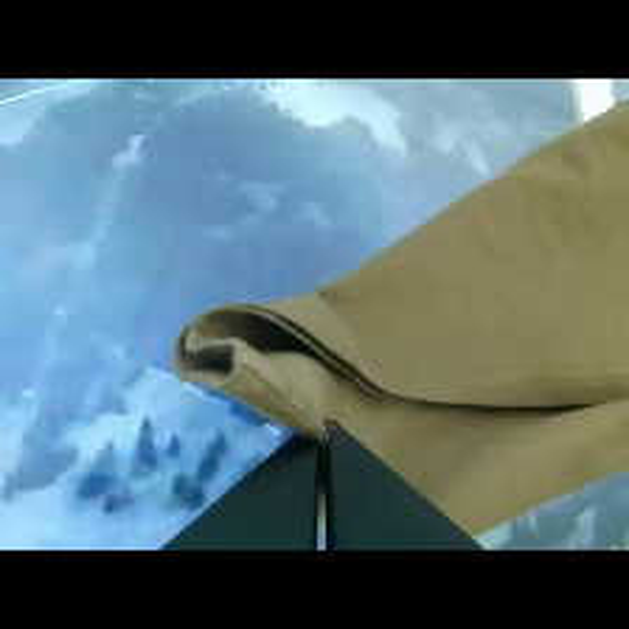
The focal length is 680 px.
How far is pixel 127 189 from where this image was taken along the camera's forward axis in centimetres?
33.4

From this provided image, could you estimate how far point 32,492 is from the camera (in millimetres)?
290

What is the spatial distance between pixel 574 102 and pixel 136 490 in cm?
34.8

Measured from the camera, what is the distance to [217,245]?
34.4cm

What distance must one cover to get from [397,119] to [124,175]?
0.159 metres

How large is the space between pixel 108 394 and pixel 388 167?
19.9cm

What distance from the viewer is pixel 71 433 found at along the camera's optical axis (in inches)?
11.85

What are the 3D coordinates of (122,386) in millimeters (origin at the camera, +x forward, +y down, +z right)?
(313, 28, -79)

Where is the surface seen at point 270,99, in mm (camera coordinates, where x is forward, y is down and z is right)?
(371, -125, -12)

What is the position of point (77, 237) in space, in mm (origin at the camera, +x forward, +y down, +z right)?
(323, -43, -104)

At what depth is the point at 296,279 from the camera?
0.352 metres

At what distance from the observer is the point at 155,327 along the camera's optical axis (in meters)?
0.324

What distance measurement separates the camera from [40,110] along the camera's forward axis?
332 mm

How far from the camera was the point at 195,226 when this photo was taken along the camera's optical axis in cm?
34.1

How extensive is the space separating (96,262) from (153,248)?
2.8 cm

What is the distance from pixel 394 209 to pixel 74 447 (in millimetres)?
209

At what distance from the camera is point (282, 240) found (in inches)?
13.95
